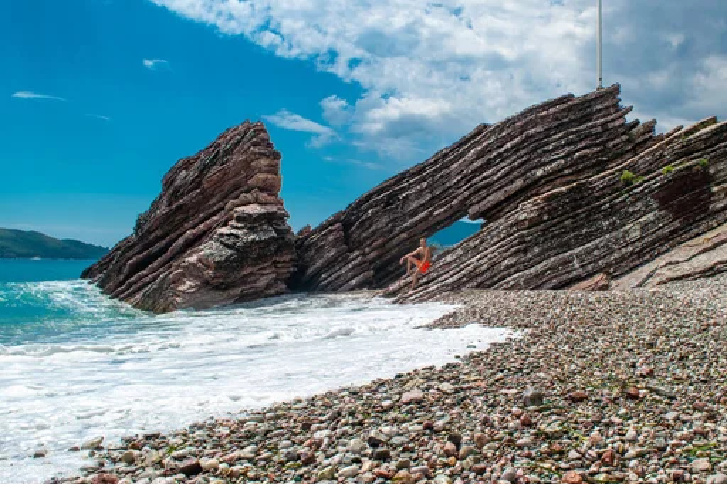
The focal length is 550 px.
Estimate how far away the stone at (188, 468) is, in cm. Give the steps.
Opposite edges: (178, 470), (201, 466)
Real size ≈ 27.7 cm
Size in the image = √((201 − 178)² + (470 − 466)²) = 23 px
Distance from the camera = focal length × real size / size in the image = 550 × 27.7 / 23 = 662.4 cm
